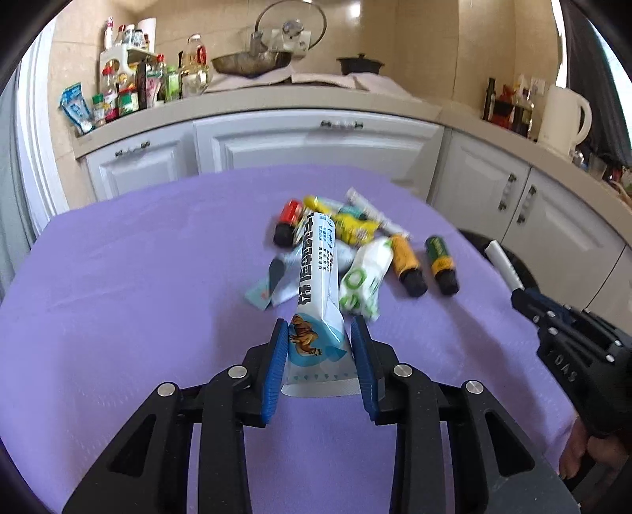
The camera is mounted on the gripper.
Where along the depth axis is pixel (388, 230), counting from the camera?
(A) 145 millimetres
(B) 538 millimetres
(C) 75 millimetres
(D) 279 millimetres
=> D
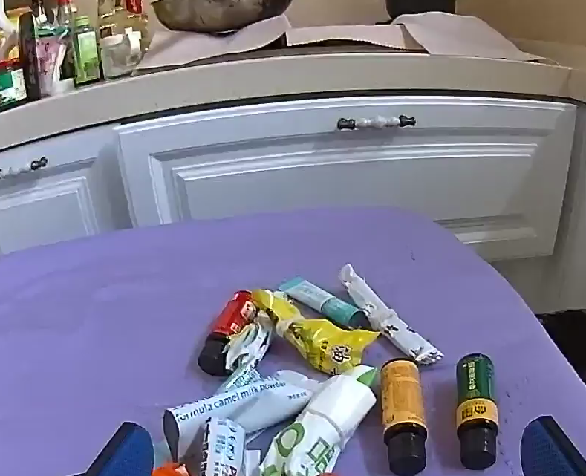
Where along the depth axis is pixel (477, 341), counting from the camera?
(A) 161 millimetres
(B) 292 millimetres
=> B
